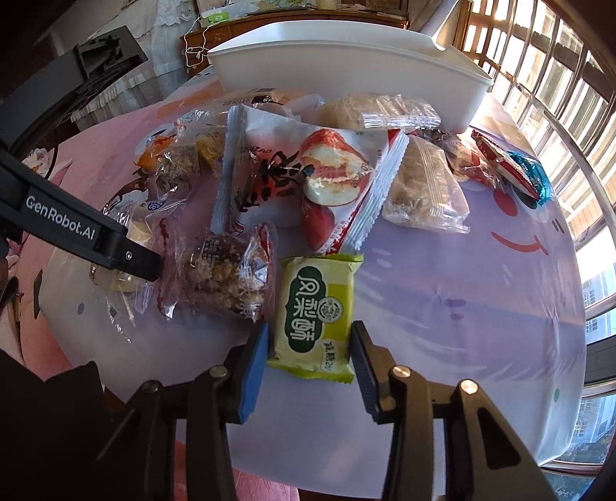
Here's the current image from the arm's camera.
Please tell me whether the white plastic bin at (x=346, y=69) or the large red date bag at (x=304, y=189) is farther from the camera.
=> The white plastic bin
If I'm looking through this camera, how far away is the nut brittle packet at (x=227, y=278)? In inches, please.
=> 4.4 inches
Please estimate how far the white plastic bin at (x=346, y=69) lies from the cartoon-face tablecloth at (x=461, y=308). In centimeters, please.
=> 22.9 centimeters
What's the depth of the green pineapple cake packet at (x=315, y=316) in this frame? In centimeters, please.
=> 11.5 centimeters
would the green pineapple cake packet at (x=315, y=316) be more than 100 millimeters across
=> No
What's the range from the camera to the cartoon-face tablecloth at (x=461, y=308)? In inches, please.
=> 5.0 inches
